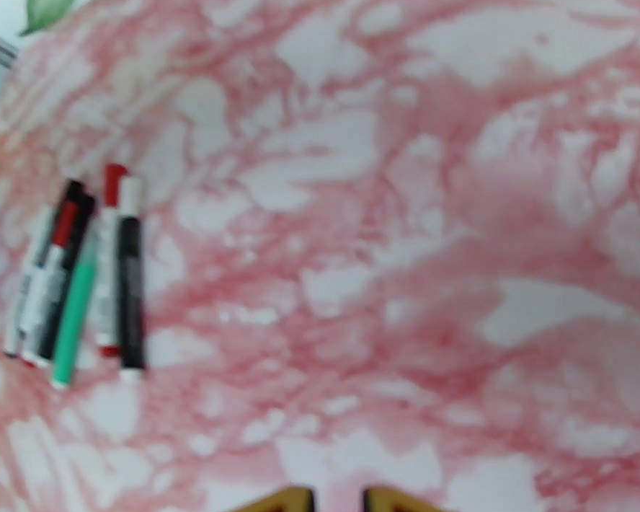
How far are the pink-marbled table @ (x=486, y=214) and the spot at pixel (x=388, y=498) from each other?
Answer:
About 16.4 centimetres.
For this image, is the camera closer to the spot at pixel (x=349, y=327) or not, when compared with the spot at pixel (x=388, y=498)? Reply YES or NO.
Answer:
NO.
In three-dimensional space, how far apart are the spot at pixel (x=396, y=125) and the spot at pixel (x=349, y=327)?
Answer:
About 11.0 centimetres.
For this image, is the spot at pixel (x=285, y=282) less than 14 centimetres away from the camera? Reply YES or NO.
Answer:
NO.
Please tell me the depth of the pink-marbled table @ (x=486, y=214) as seen from the camera.
Answer:
About 21.6 centimetres.
Estimate the distance from the camera to the spot at pixel (x=120, y=141).
Answer:
About 36.4 centimetres.
